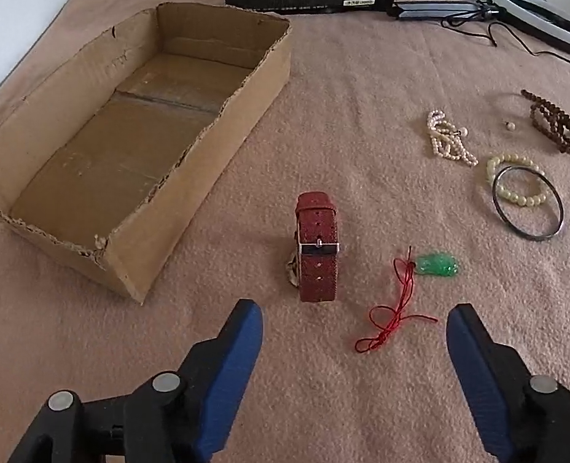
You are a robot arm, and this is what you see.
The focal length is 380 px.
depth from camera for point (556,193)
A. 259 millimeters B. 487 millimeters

A

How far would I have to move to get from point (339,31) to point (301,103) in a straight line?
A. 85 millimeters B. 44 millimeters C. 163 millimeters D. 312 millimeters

C

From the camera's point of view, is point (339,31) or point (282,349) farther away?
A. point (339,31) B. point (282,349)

A

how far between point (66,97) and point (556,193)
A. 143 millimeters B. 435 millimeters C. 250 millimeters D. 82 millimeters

B

